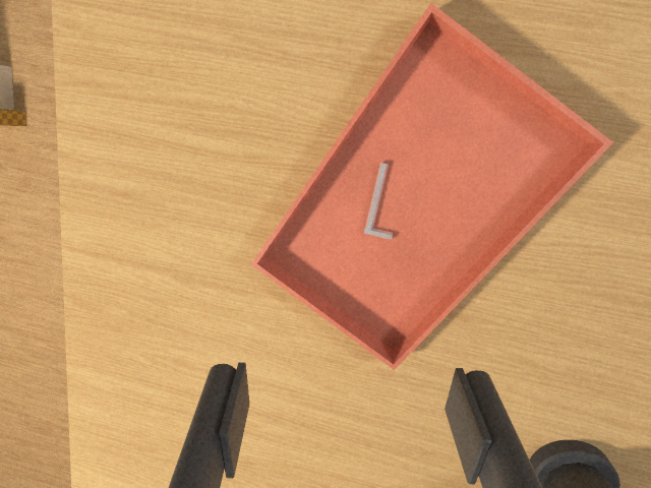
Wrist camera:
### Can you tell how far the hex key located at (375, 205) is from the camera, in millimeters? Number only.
391

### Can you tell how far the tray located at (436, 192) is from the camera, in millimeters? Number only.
384

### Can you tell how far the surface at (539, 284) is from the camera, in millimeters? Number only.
393

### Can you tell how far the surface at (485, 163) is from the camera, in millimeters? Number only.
368

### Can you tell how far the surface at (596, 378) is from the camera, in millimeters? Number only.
409

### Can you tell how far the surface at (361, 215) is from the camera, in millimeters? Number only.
403

